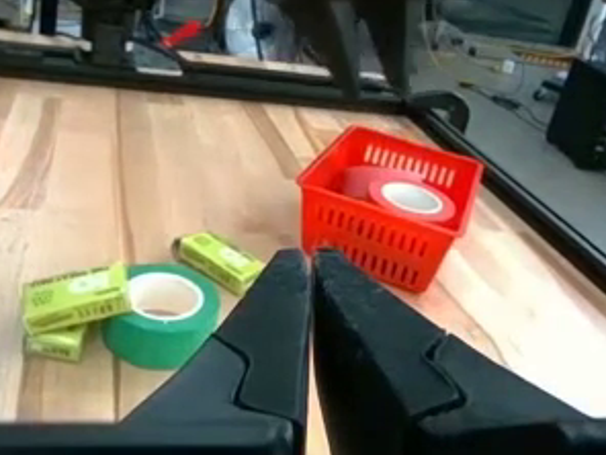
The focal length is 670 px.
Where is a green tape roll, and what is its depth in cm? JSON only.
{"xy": [154, 337], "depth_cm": 33.8}
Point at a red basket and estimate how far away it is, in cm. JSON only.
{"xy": [396, 246], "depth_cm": 45.2}
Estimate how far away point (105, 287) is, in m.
0.34
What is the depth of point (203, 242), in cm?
44.1
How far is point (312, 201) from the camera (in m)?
0.47
